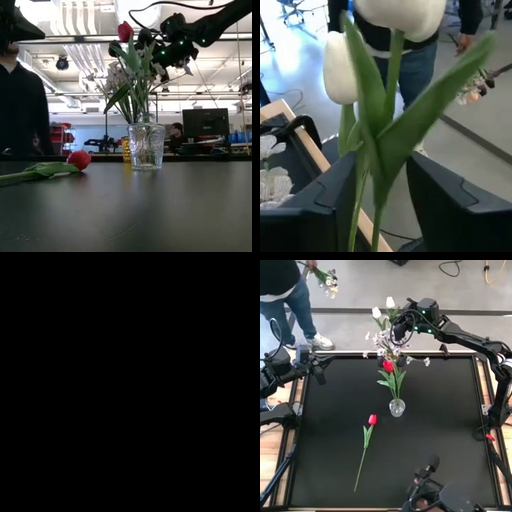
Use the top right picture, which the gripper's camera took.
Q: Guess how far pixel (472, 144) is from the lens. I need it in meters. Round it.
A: About 1.64 meters
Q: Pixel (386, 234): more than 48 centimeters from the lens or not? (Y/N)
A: Y
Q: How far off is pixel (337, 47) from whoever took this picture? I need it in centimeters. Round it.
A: About 13 centimeters
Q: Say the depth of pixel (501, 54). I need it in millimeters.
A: About 2583 millimeters
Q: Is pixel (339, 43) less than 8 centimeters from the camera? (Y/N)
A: N
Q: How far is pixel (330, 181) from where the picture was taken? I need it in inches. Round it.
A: About 3 inches
